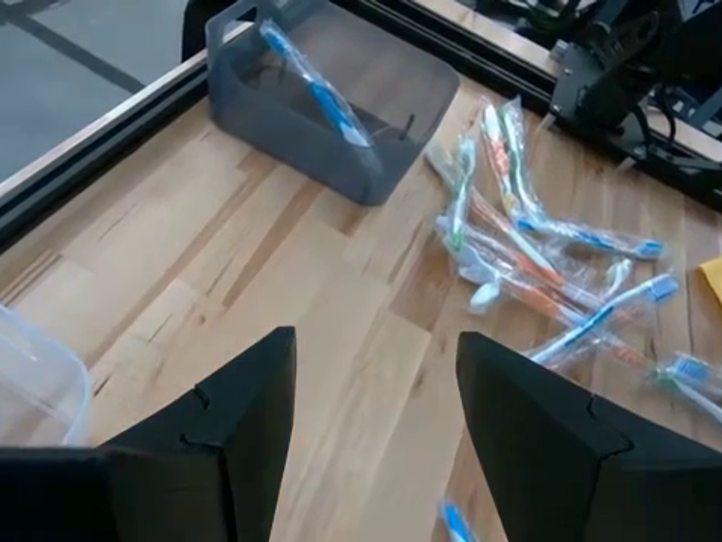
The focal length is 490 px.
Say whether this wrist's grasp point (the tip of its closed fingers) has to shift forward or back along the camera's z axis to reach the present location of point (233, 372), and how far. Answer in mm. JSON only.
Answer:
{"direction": "back", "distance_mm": 28}

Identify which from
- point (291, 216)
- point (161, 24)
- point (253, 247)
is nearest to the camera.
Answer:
point (253, 247)

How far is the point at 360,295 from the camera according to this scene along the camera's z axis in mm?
372

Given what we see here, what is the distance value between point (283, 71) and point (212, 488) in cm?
45.8

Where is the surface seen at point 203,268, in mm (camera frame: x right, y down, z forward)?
(-112, -2, 341)

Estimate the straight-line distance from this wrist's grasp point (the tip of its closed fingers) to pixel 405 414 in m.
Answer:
0.232

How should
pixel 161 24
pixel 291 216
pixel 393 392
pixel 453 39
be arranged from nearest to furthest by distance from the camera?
1. pixel 393 392
2. pixel 291 216
3. pixel 453 39
4. pixel 161 24

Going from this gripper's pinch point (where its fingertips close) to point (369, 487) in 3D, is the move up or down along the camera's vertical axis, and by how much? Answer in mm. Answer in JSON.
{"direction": "down", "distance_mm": 110}

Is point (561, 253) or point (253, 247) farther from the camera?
point (561, 253)

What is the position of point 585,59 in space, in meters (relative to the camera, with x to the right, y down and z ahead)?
(0.314, -0.296, 0.698)

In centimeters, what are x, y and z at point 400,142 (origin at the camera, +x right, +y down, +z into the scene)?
(2.9, -9.7, 37.1)

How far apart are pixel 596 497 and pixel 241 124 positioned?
40.2 centimetres

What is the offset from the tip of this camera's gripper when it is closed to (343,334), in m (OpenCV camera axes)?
(-0.017, 0.026, 0.237)

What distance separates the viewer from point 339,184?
418 millimetres

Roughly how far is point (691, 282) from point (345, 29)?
0.432m

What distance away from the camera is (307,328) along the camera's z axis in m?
0.341

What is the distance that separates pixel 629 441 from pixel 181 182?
371mm

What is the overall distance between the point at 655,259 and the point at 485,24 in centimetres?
41.1

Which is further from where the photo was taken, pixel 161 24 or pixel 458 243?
pixel 161 24

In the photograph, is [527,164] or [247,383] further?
[527,164]

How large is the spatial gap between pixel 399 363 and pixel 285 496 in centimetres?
12.0

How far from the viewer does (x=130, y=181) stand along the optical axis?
1.186ft

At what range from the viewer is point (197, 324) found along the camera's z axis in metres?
0.316

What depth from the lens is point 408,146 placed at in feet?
1.228

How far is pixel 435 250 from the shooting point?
0.424m

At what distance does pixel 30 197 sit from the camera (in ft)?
1.007

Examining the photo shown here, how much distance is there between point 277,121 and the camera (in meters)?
0.394
